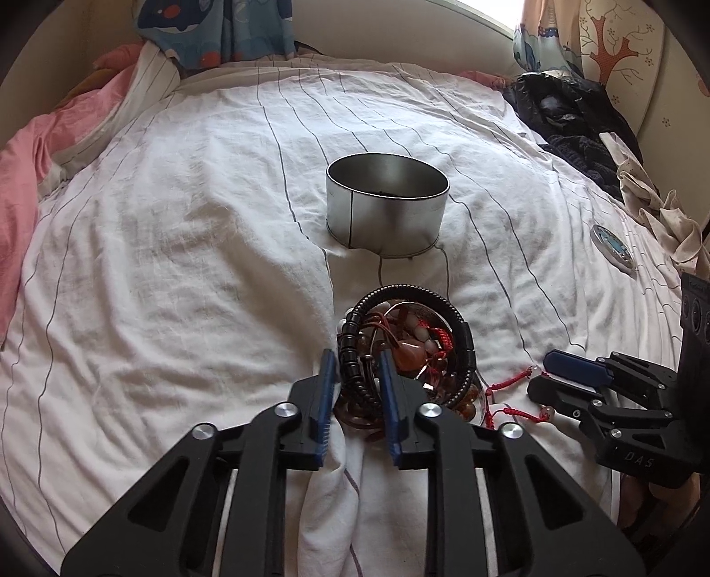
* **the spot at (424, 353) z distance from camera (millimeters):** 133
* **distance the round silver tin near (386, 204) to the spot at (154, 223) (millimeters):** 183
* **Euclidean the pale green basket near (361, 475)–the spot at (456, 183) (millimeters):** not in this picture
